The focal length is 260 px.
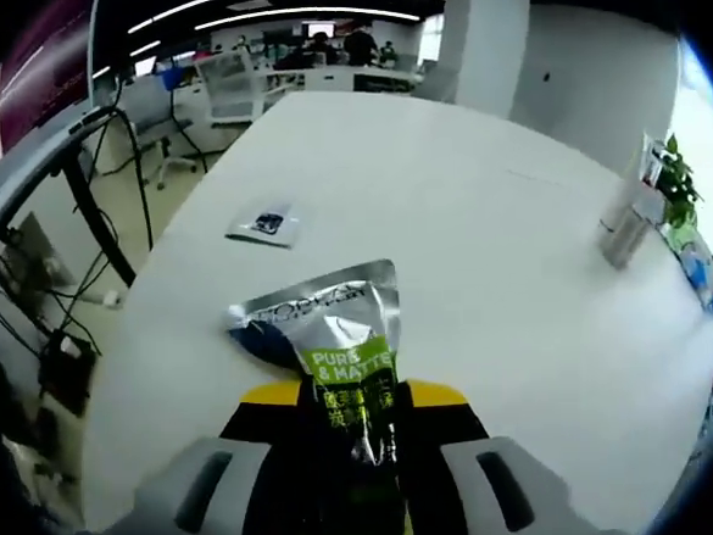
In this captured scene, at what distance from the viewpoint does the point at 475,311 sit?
0.543 ft

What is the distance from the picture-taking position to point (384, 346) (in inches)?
4.35

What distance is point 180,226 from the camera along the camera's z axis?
20.1 cm

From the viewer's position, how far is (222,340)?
0.441 feet

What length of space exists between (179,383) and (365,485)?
11.2 centimetres

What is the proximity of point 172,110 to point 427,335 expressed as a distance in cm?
247.2

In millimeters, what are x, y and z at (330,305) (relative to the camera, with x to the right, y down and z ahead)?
(-13, 19, 132)

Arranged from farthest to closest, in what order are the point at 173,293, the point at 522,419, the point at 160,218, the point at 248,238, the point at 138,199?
1. the point at 138,199
2. the point at 160,218
3. the point at 248,238
4. the point at 173,293
5. the point at 522,419

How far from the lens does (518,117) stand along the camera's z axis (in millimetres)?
2408

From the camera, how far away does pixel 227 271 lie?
0.560ft

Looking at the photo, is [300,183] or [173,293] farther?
[300,183]

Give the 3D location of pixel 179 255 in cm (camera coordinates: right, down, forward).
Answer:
(-14.4, -1.0, 17.6)

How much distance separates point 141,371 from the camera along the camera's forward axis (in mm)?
109

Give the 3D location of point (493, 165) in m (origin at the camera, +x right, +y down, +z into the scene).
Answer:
(0.229, -0.170, 0.365)

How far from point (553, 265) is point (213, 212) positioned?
1.124 feet

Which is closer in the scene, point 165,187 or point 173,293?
point 173,293

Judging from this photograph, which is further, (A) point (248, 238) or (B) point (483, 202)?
(B) point (483, 202)

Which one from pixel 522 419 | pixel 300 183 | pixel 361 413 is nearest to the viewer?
pixel 361 413

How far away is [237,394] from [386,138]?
40.2 cm

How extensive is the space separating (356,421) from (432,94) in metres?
2.014

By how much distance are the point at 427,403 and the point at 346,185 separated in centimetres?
22.6

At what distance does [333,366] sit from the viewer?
102mm

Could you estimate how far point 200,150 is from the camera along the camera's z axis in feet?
6.023
